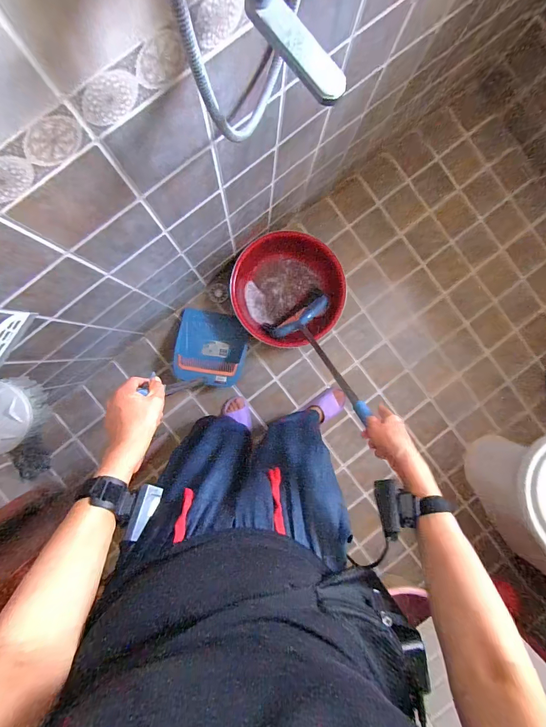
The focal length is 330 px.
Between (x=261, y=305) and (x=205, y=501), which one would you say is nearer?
(x=205, y=501)

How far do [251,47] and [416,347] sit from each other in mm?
1070

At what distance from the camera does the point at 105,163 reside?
41.8 cm

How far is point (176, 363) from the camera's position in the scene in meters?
1.148

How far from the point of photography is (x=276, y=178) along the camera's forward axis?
793mm

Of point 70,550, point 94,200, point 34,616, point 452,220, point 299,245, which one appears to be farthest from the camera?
point 452,220

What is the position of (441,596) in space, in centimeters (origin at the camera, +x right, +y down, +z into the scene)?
(18.1, 25.1, 34.9)

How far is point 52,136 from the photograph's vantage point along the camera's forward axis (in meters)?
0.342

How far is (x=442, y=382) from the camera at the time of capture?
123.5cm

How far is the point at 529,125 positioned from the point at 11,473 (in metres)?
2.123

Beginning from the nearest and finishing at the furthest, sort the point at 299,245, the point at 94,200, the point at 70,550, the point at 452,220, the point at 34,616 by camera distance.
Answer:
the point at 34,616
the point at 70,550
the point at 94,200
the point at 299,245
the point at 452,220

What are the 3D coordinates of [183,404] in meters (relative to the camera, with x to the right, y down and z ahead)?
(-0.331, 0.152, 1.197)

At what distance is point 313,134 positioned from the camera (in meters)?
0.731

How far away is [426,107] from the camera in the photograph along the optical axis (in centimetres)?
104.6

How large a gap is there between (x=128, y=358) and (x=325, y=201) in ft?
3.023

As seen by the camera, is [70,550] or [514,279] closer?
[70,550]

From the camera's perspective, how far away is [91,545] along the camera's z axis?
353 mm

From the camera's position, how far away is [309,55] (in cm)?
32.3

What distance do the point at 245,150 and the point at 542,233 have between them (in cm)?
126.9

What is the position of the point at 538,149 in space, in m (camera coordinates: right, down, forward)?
(0.948, -0.767, 1.162)

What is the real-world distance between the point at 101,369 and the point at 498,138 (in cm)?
169.0

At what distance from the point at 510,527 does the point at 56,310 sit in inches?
62.17

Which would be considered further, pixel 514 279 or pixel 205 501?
pixel 514 279
